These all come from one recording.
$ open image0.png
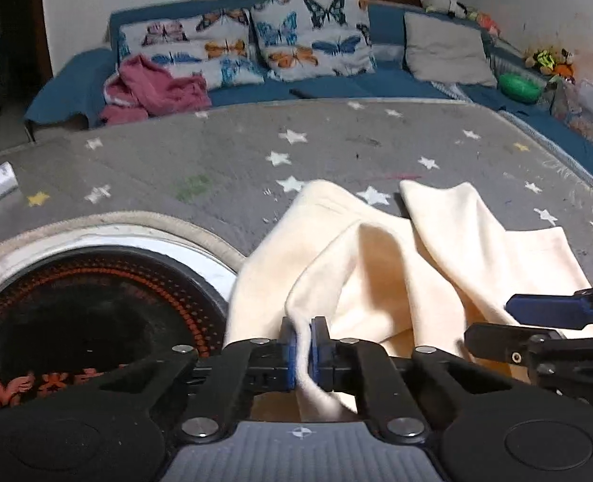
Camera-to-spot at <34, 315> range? 0.211 m
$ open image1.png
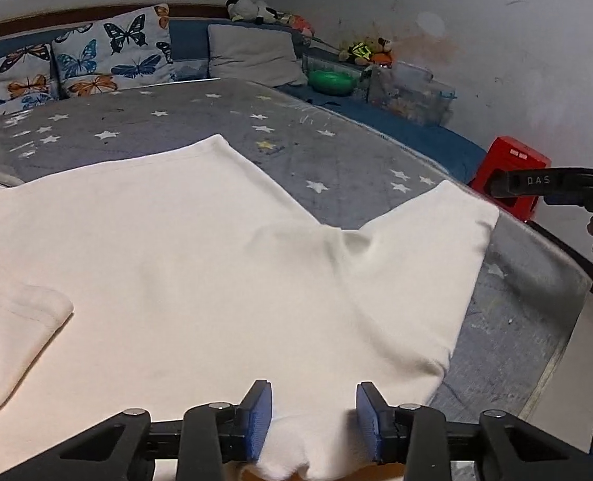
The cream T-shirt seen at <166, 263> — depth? 0.226 m
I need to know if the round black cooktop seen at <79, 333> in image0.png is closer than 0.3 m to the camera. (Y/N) Y
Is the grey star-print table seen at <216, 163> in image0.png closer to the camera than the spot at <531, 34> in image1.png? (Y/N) Y
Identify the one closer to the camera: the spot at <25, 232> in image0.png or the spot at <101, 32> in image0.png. the spot at <25, 232> in image0.png
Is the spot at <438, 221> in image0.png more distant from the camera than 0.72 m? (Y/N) N
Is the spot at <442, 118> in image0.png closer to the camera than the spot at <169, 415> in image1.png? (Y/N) N
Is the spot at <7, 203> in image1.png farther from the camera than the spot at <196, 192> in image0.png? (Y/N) N
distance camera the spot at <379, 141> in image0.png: 0.443 m
